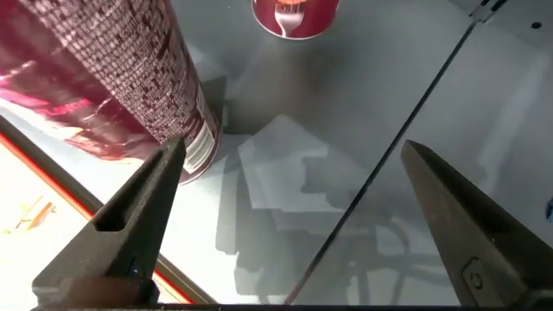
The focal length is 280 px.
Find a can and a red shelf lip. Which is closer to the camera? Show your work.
Can: at (296, 20), depth ≈ 20.5 cm
Red shelf lip: at (62, 193), depth ≈ 18.5 cm
Comparison: 18.5 < 20.5
Answer: red shelf lip
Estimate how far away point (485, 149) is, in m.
0.215
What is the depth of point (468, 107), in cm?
22.6
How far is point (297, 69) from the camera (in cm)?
22.5
